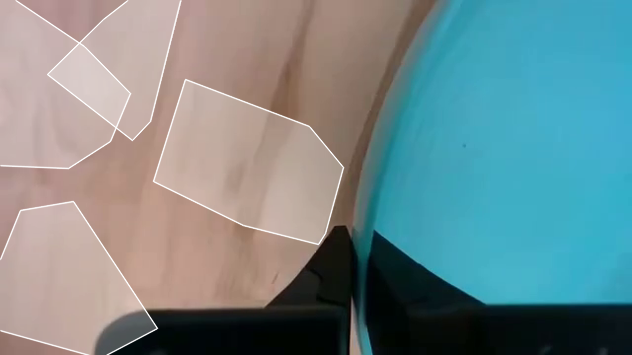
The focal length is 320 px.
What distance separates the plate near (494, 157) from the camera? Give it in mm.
130 mm
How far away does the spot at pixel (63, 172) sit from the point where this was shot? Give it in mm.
150 mm
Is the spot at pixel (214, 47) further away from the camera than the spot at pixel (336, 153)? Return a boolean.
false
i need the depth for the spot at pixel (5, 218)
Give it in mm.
152 mm
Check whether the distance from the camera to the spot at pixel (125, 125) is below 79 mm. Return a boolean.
false
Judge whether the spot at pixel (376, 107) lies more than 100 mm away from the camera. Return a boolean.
true
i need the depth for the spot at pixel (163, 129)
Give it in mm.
152 mm
